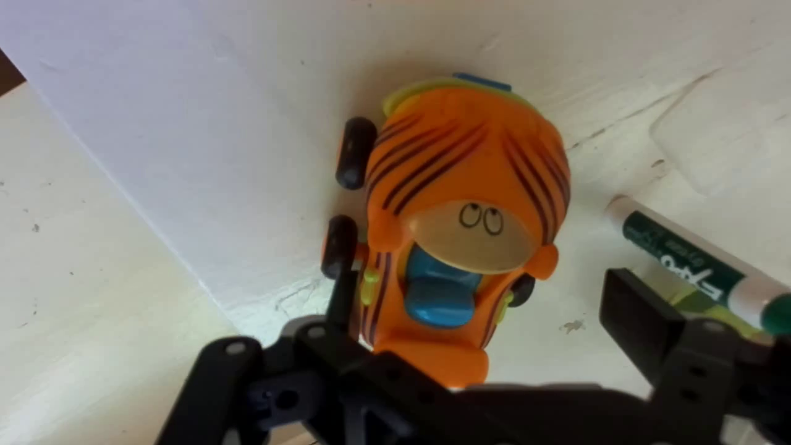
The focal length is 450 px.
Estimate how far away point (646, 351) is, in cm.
13.2
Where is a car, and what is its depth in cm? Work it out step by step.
Location: (460, 229)
Opposite edges: (366, 212), (557, 249)
Apparent size = √((557 - 366)² + (249 - 212)²) = 195 px
Physical size ≈ 7.0 cm
Depth = focal length × physical size / apparent size = 450 × 7.0 / 195 = 16.2 cm
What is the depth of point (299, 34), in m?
0.180
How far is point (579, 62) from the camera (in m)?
0.197
